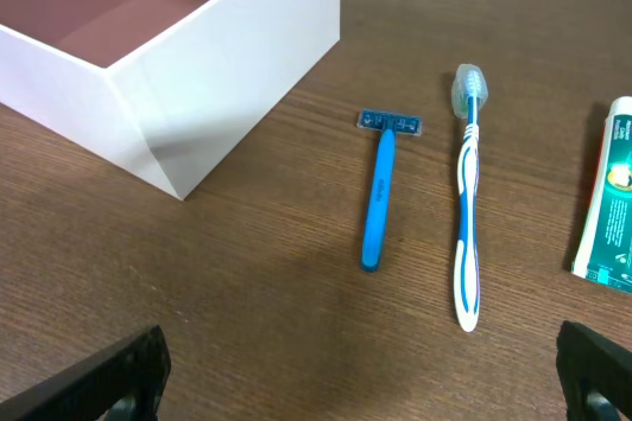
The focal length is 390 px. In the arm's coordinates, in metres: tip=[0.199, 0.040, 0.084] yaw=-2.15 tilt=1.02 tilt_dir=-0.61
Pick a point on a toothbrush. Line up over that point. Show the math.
Toothbrush: pixel (467, 208)
Where the gripper would land: (343, 401)
Offset right in the picture ≈ 0.070 m
Offset up in the picture ≈ 0.100 m
Picture right, in the arm's axes = (cos(yaw), sin(yaw)) = (cos(-2.15), sin(-2.15)) = (-0.547, -0.837)
Picture up, in the arm's axes = (-sin(yaw), cos(yaw)) = (0.837, -0.547)
Move = offset right × picture right + offset up × picture up = 0.070 × (-0.547, -0.837) + 0.100 × (0.837, -0.547) = (0.045, -0.113) m
Target = tip + move = (0.199, 0.040) + (0.045, -0.113) = (0.244, -0.073) m
Distance to move = √(0.045² + (-0.113)²) = 0.122 m
Lined up to begin with (within 0.02 m)? 0.122 ≥ 0.02, so no
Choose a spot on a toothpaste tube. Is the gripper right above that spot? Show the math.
Toothpaste tube: pixel (613, 196)
Where the gripper would land: (343, 401)
Offset right in the picture ≈ 0.156 m
Offset up in the picture ≈ 0.105 m
Picture right, in the arm's axes = (cos(yaw), sin(yaw)) = (cos(-2.15), sin(-2.15)) = (-0.547, -0.837)
Picture up, in the arm's axes = (-sin(yaw), cos(yaw)) = (0.837, -0.547)
Move = offset right × picture right + offset up × picture up = 0.156 × (-0.547, -0.837) + 0.105 × (0.837, -0.547) = (0.003, -0.188) m
Target = tip + move = (0.199, 0.040) + (0.003, -0.188) = (0.202, -0.148) m
Distance to move = √(0.003² + (-0.188)²) = 0.188 m
Lined up (within 0.02 m)? 0.188 ≥ 0.02, so no
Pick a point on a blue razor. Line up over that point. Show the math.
Blue razor: pixel (378, 196)
Where the gripper would land: (343, 401)
Offset right in the picture ≈ 0.018 m
Offset up in the picture ≈ 0.104 m
Picture right, in the arm's axes = (cos(yaw), sin(yaw)) = (cos(-2.15), sin(-2.15)) = (-0.547, -0.837)
Picture up, in the arm's axes = (-sin(yaw), cos(yaw)) = (0.837, -0.547)
Move = offset right × picture right + offset up × picture up = 0.018 × (-0.547, -0.837) + 0.104 × (0.837, -0.547) = (0.077, -0.072) m
Target = tip + move = (0.199, 0.040) + (0.077, -0.072) = (0.276, -0.032) m
Distance to move = √(0.077² + (-0.072)²) = 0.105 m
Lined up to begin with (within 0.02 m)? 0.105 ≥ 0.02, so no
